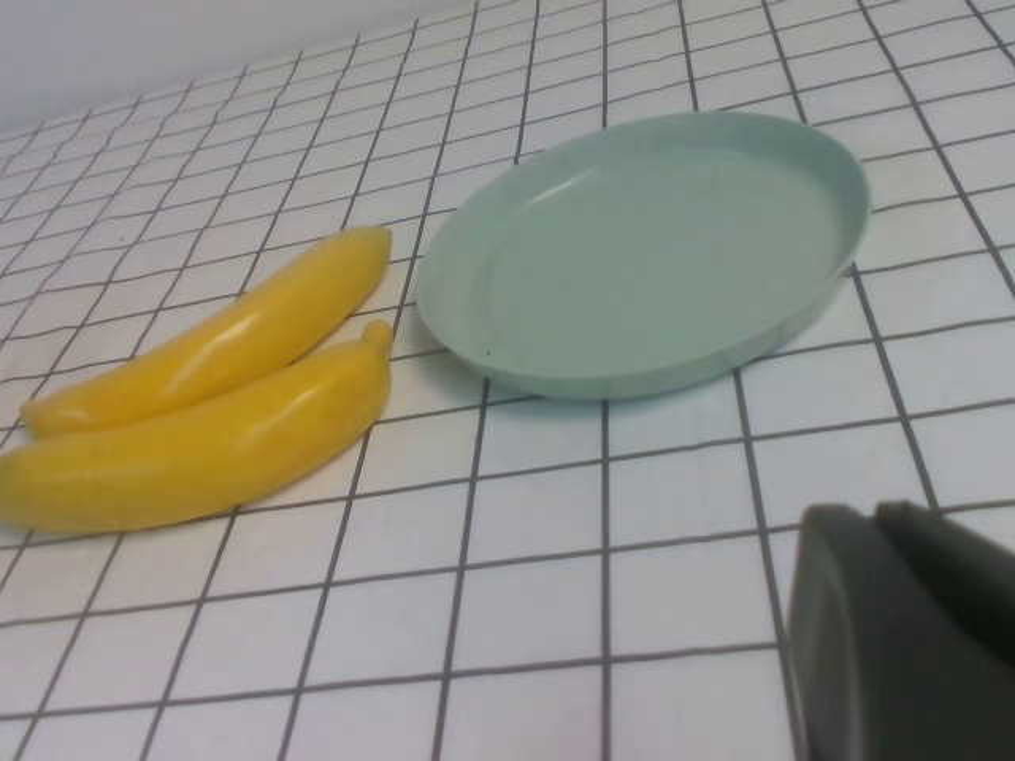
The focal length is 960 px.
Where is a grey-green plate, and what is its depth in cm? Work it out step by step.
Pixel: (646, 254)
Edges: (430, 329), (866, 184)
Size in pixels = sqrt((866 - 430)^2 + (329 - 184)^2) = 459 px
Actual size ≈ 18.2 cm
Depth = focal length * actual size / size in pixels = 960 * 18.2 / 459 = 38.1 cm
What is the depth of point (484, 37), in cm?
65.3
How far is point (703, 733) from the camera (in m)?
0.254
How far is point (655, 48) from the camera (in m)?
0.561
